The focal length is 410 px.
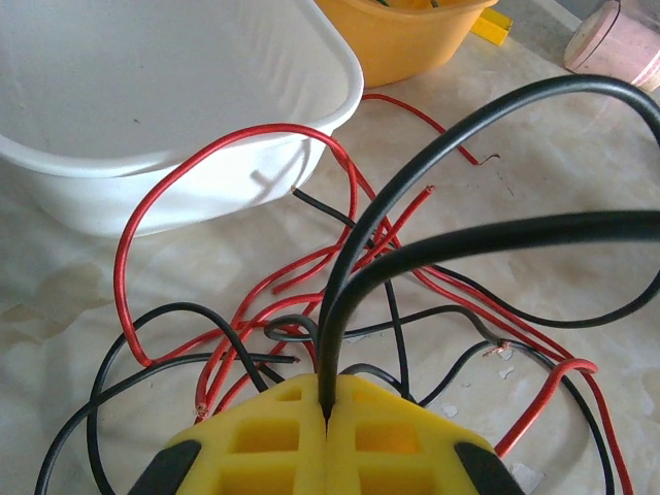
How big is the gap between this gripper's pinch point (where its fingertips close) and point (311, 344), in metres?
0.090

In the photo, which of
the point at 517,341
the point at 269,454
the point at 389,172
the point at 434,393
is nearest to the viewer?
the point at 269,454

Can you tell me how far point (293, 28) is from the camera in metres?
0.228

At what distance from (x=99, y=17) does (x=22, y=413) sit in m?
0.243

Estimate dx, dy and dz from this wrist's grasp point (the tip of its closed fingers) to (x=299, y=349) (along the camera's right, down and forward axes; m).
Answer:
(-0.011, 0.010, 0.090)

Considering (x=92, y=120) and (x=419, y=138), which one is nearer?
(x=92, y=120)

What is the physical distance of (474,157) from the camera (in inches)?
11.33

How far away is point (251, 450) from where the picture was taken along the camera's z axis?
7.2 centimetres

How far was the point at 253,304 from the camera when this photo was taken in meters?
0.189

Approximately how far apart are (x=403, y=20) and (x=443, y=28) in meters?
0.045

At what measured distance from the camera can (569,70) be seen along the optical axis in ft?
1.280

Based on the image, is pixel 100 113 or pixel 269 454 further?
pixel 100 113

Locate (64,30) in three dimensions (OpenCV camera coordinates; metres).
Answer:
(-0.159, -0.135, 0.246)

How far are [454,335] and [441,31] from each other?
0.651ft

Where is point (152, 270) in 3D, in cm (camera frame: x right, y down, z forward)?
(-7.8, 0.9, 18.5)

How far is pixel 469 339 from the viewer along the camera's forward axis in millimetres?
208

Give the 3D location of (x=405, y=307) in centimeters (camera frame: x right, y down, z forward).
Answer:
(4.2, 2.9, 20.9)

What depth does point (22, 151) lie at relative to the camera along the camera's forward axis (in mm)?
126

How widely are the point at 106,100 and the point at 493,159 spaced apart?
254 mm

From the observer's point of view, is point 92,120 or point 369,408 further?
point 92,120

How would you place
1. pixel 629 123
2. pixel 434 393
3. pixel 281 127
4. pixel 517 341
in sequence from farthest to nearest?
pixel 629 123 > pixel 517 341 > pixel 434 393 > pixel 281 127

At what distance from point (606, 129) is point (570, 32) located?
0.164m

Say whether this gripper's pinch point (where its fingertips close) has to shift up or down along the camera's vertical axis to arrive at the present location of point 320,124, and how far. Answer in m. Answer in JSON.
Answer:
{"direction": "up", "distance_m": 0.087}

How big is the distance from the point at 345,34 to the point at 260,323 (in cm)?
18.3

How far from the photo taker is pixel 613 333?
0.768 ft

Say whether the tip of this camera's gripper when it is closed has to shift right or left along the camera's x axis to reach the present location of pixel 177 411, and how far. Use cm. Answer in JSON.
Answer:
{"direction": "left", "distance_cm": 5.8}

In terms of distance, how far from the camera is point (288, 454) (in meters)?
0.060
